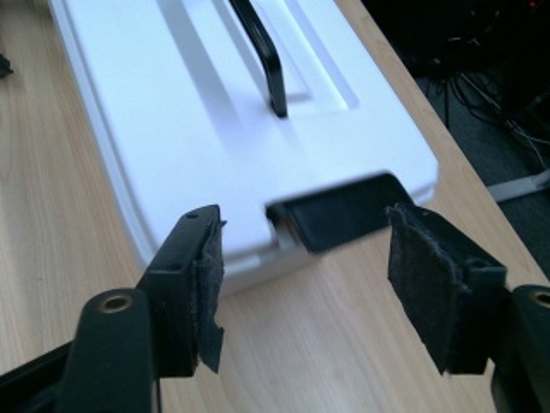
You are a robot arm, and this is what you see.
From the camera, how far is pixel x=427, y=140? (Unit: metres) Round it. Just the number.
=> 0.46
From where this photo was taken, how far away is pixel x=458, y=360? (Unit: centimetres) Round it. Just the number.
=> 8
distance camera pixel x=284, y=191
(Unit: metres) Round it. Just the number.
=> 0.18
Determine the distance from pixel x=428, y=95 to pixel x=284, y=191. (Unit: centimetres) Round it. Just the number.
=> 162
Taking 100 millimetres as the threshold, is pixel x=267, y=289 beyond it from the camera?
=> Yes
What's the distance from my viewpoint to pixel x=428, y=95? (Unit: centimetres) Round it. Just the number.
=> 159
